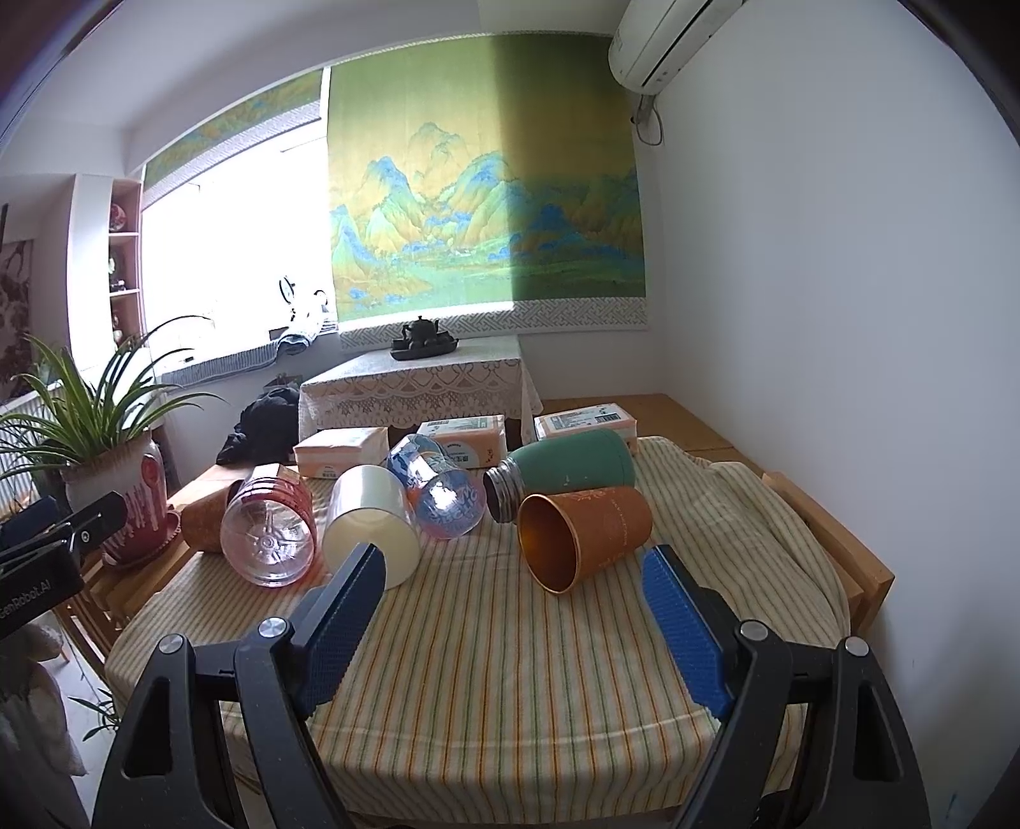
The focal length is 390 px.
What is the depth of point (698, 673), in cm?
6.8
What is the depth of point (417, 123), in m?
1.340
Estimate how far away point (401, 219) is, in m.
1.533
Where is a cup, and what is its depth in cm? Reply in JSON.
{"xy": [558, 539], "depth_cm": 29.9}
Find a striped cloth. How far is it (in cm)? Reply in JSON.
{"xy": [490, 697], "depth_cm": 18.8}
